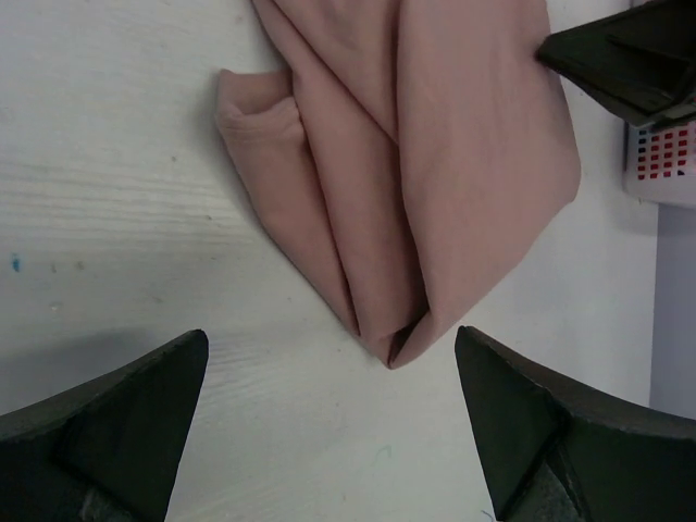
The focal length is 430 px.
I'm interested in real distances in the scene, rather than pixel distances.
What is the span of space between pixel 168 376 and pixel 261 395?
3.82 inches

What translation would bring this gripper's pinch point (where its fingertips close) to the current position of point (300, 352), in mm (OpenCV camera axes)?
(-20, 22, 72)

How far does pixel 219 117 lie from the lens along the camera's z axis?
167 mm

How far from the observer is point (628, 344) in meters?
0.558

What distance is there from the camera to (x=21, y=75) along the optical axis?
5.60 inches

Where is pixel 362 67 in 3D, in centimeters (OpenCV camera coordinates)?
(0.4, -9.0, 19.3)

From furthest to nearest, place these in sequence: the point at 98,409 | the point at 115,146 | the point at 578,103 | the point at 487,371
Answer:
the point at 578,103, the point at 115,146, the point at 487,371, the point at 98,409

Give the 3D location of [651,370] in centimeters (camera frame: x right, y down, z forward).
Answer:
(48.2, 17.2, 68.0)

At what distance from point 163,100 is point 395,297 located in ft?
0.469

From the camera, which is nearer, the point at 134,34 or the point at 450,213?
the point at 134,34

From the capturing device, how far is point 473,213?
0.740 ft

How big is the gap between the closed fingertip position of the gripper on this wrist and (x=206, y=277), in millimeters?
72

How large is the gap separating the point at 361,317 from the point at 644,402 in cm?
60.9

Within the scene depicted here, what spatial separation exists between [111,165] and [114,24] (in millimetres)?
54

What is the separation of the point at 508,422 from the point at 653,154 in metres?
0.513

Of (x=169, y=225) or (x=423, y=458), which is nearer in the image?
(x=169, y=225)

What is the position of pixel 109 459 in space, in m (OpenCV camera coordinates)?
(-0.051, 0.040, 0.087)

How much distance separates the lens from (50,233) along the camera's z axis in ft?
0.490

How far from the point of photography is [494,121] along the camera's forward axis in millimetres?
232

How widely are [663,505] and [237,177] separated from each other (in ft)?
0.597

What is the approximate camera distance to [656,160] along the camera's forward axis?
0.479 metres

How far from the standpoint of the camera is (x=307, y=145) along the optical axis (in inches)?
7.93

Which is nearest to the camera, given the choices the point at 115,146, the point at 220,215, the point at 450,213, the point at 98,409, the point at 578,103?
the point at 98,409

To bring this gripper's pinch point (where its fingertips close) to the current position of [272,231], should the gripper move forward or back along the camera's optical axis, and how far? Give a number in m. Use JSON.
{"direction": "forward", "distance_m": 0.051}

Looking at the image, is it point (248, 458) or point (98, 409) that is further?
point (248, 458)

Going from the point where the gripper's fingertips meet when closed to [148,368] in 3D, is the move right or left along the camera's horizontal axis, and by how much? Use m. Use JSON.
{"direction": "left", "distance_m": 0.044}

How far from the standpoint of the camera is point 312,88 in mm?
195
